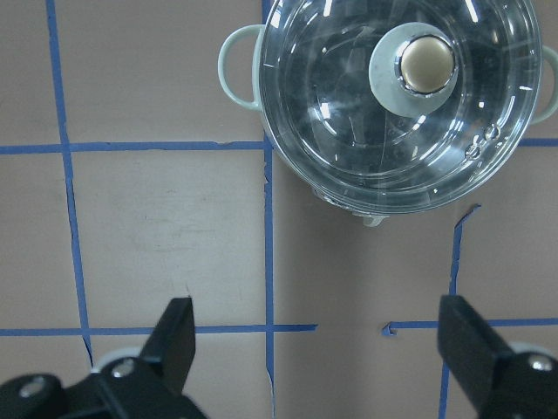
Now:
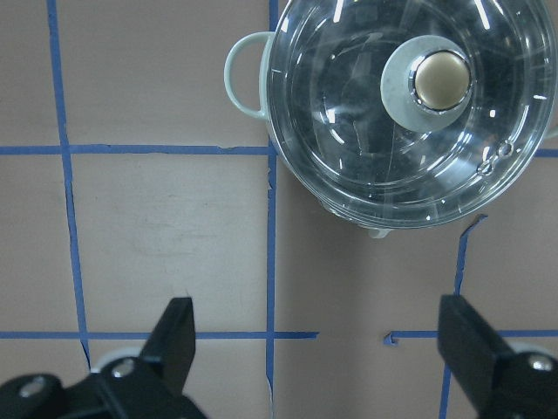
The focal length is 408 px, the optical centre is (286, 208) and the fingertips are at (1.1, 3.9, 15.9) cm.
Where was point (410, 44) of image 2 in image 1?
[396, 31]
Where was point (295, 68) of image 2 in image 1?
[286, 59]
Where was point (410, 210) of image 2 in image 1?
[403, 196]
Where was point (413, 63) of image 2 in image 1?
[399, 48]
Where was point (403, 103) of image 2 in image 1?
[391, 89]
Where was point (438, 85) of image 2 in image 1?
[423, 69]
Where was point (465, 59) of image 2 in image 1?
[449, 44]
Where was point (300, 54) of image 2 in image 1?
[293, 47]
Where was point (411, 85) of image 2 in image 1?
[398, 70]
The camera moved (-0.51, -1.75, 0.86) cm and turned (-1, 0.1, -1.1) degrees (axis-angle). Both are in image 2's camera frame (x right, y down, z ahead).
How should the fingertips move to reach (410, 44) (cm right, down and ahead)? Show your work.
In image 1: (396, 31)
Lens distortion: small
Corrected for the turn = (396, 31) rotated by (1, -0.1, 1.1) degrees = (400, 25)
Parallax in y = 25 − 44 = -19 px
Pixels from centre = 25 − 208 = -183 px
Depth = (focal length × move down − pixels from centre × move ahead) / parallax = (408 × (-1.75) − (-183) × 0.86) / (-19) = (-714 − (-157.38)) / (-19) = -556.62 / (-19) = 29.3 cm
Right of the camera = (x − centre x) × depth / focal length = (410 − 286) × 29.3 / 408 = 8.9 cm
Down from the camera = (y − centre y) × depth / focal length = (44 − 208) × 29.3 / 408 = -11.8 cm
Offset = (right, down, depth) − fingertips = (8.9, -11.8, 29.3) − (1.1, 3.9, 15.9) = (7.8, -15.7, 13.4) cm
Between the fingers? no
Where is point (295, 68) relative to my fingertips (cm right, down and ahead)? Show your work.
In image 1: (286, 59)
Lens distortion: small
Corrected for the turn = (286, 59) rotated by (1, -0.1, 1.1) degrees = (288, 51)
Parallax in y = 51 − 68 = -17 px
Pixels from centre = 51 − 208 = -157 px
Depth = (focal length × move down − pixels from centre × move ahead) / parallax = (408 × (-1.75) − (-157) × 0.86) / (-17) = (-714 − (-135.02)) / (-17) = -578.98 / (-17) = 34.1 cm
Right of the camera = (x − centre x) × depth / focal length = (295 − 286) × 34.1 / 408 = 0.8 cm
Down from the camera = (y − centre y) × depth / focal length = (68 − 208) × 34.1 / 408 = -11.7 cm
Offset = (right, down, depth) − fingertips = (0.8, -11.7, 34.1) − (1.1, 3.9, 15.9) = (-0.3, -15.6, 18.2) cm
Between the fingers? no
